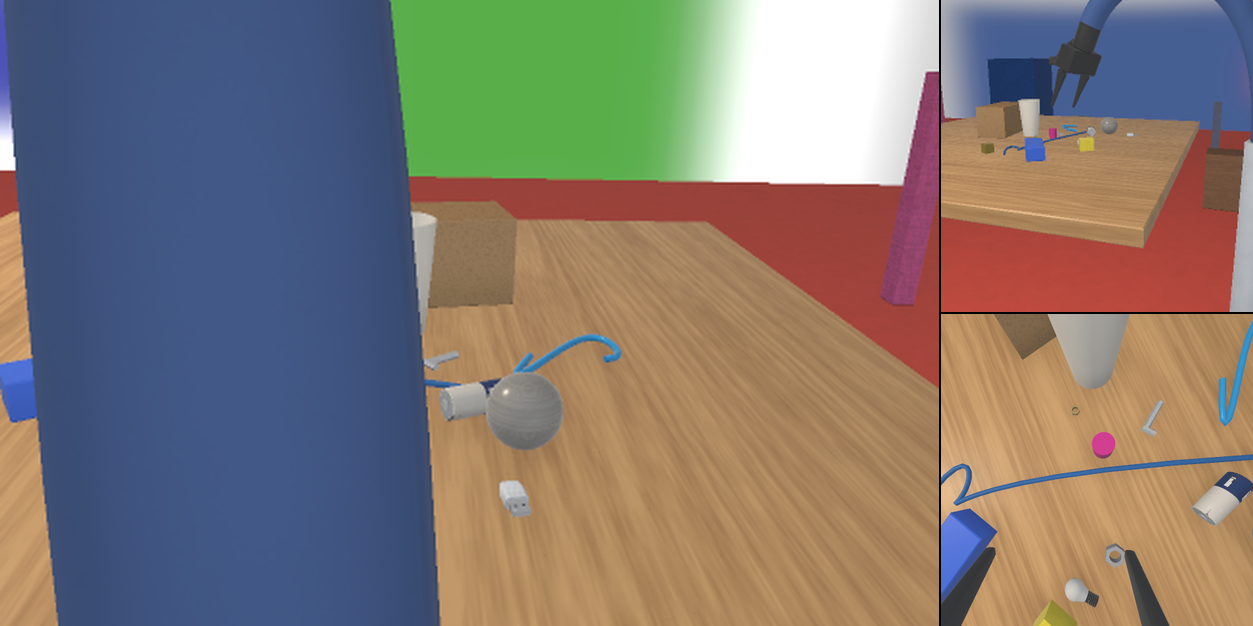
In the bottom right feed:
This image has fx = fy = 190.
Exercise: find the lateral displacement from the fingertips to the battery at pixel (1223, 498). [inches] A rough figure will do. It's 6in right.
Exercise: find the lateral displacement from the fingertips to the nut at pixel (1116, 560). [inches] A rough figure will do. It's 2in right.
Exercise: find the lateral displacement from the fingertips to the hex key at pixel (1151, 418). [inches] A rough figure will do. It's 4in right.
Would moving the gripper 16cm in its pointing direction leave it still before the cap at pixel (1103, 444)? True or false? False
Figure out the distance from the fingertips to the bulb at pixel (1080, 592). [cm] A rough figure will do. approx 11cm
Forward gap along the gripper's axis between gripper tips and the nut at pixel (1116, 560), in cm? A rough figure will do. Roughly 7cm ahead of the tips.
